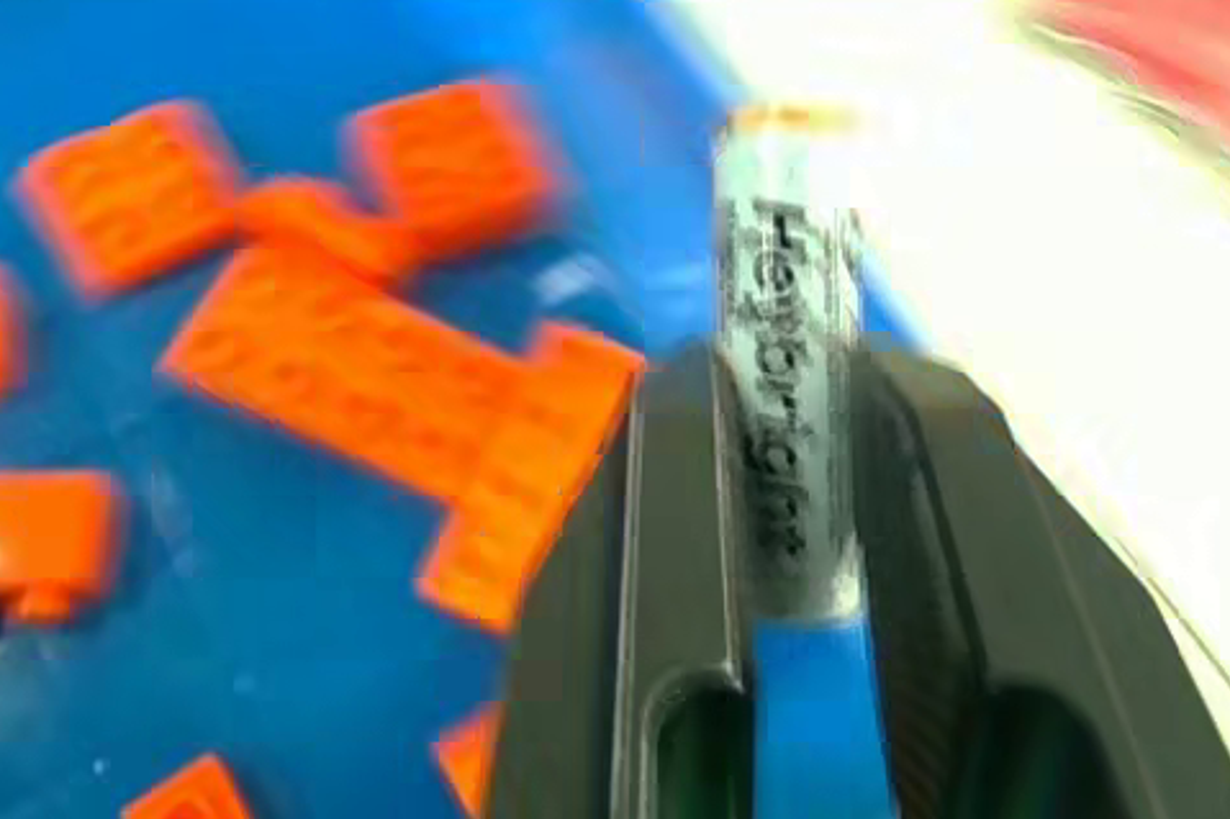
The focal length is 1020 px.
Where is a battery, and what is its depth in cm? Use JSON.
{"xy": [784, 181], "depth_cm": 9.4}
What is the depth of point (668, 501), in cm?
6.9
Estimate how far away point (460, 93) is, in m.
0.219
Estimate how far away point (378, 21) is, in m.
0.236
